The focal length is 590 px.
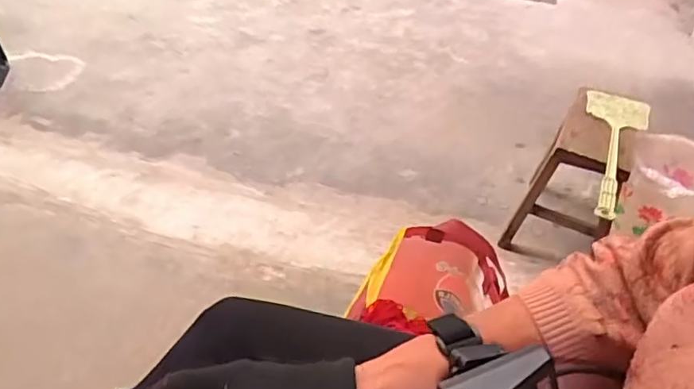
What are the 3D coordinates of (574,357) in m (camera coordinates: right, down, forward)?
(0.143, 0.103, 0.371)

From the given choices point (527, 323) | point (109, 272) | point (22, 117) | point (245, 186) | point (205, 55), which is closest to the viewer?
point (527, 323)

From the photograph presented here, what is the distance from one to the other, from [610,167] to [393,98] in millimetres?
730

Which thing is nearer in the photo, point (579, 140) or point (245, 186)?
point (579, 140)

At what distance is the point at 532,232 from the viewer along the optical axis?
4.396 ft

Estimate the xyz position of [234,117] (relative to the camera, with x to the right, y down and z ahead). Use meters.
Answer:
(-0.314, -0.215, 1.625)

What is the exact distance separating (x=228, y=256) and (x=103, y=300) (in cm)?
24.9

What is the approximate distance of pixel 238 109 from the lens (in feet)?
5.428

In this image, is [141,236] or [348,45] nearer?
[141,236]

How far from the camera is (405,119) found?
5.254 ft

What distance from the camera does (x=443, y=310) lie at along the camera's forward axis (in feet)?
3.003

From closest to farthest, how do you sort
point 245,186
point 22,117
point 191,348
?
point 191,348 < point 245,186 < point 22,117

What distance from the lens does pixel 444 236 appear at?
2.751ft

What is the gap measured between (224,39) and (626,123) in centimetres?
133.0

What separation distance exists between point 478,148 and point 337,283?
2.025 ft

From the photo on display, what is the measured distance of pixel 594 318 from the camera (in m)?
0.370

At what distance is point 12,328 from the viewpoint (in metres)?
0.989

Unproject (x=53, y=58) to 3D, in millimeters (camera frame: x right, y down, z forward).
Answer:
(-943, -438, 1874)

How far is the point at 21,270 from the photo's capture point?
3.536 ft

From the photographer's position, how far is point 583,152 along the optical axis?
3.694ft

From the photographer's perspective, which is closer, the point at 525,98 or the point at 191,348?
the point at 191,348

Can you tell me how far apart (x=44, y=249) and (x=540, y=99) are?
4.368 feet

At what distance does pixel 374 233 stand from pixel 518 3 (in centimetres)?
125.8
